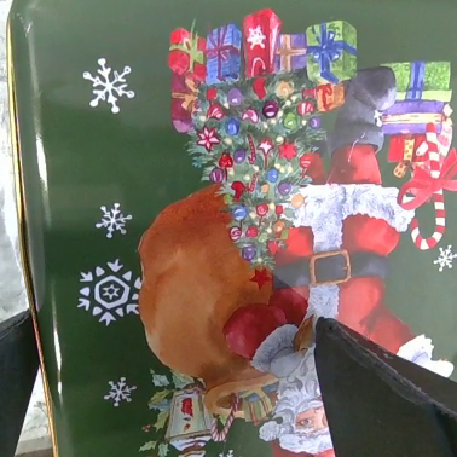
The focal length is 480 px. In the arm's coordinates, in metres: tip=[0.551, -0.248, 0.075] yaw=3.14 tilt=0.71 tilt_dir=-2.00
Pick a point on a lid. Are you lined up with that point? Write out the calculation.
Lid: at (295, 157)
Going straight down, the gripper lands at: (177, 325)
Gap right in the picture ≈ 0.032 m
Gap up in the picture ≈ 0.051 m
Picture right, in the arm's axes = (cos(yaw), sin(yaw)) = (cos(3.14), sin(3.14)) = (-1.000, 0.002)
Picture up, in the arm's axes = (-sin(yaw), cos(yaw)) = (-0.002, -1.000)
Move = gap right · picture right + gap up · picture up = 0.032 · (-1.000, 0.002) + 0.051 · (-0.002, -1.000) = (-0.032, -0.051) m
Target = tip + move = (0.551, -0.248) + (-0.032, -0.051) = (0.519, -0.299) m
Length of the move = √((-0.032)² + (-0.051)²) = 0.060 m
Lined up (within 0.02 m)? 0.060 ≥ 0.02, so no
